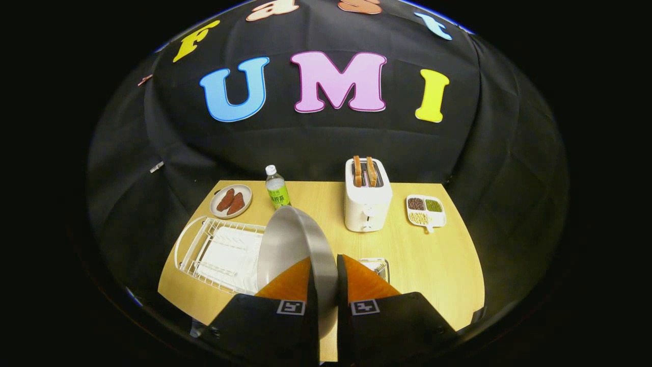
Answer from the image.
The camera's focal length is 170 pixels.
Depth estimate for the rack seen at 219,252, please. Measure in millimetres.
About 404 mm from the camera.
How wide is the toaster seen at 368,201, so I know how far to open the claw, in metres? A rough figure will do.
Somewhere near 0.12 m.
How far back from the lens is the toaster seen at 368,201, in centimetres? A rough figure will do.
That's 39 cm.
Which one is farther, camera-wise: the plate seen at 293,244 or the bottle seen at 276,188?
The bottle, it's more distant.
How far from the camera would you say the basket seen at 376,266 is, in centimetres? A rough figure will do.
34 cm or so.
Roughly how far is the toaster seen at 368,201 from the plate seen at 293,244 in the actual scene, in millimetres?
Approximately 230 mm.
